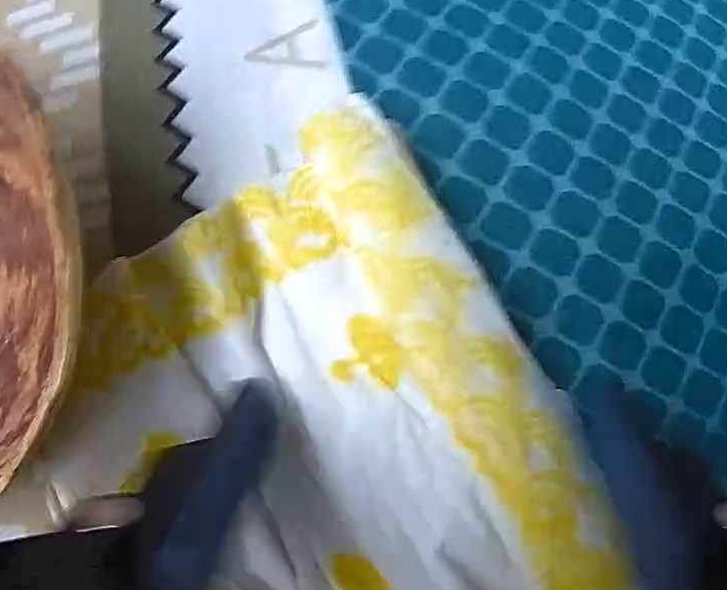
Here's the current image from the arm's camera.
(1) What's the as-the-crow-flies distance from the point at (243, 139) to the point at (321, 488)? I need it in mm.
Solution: 80 mm
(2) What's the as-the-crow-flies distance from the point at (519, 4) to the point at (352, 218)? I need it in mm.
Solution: 81 mm
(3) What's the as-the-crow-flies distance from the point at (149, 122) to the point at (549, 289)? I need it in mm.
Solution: 103 mm
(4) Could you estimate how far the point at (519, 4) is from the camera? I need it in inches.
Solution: 6 in
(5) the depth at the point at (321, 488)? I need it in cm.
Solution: 12 cm
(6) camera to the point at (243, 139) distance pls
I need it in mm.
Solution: 141 mm
